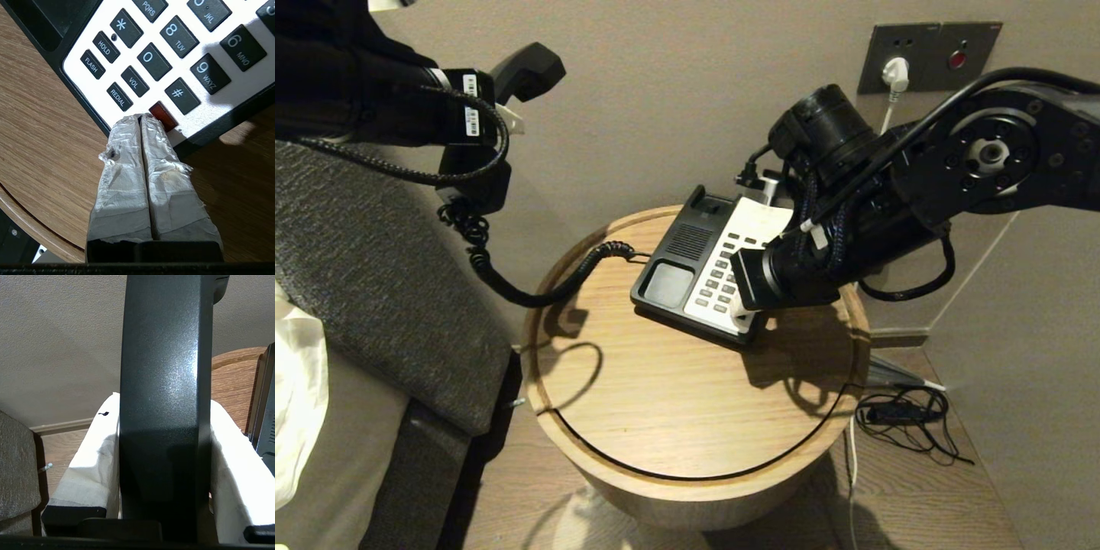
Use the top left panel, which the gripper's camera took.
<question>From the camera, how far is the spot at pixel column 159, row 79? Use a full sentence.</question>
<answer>The depth of the spot at pixel column 159, row 79 is 0.115 metres.</answer>
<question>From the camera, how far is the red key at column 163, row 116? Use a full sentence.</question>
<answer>The depth of the red key at column 163, row 116 is 0.122 metres.</answer>
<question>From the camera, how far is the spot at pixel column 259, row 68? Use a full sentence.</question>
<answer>The depth of the spot at pixel column 259, row 68 is 0.098 metres.</answer>
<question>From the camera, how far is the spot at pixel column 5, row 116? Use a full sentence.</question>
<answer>The depth of the spot at pixel column 5, row 116 is 0.211 metres.</answer>
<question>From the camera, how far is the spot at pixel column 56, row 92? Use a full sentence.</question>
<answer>The depth of the spot at pixel column 56, row 92 is 0.183 metres.</answer>
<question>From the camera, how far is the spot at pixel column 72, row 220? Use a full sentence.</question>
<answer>The depth of the spot at pixel column 72, row 220 is 0.213 metres.</answer>
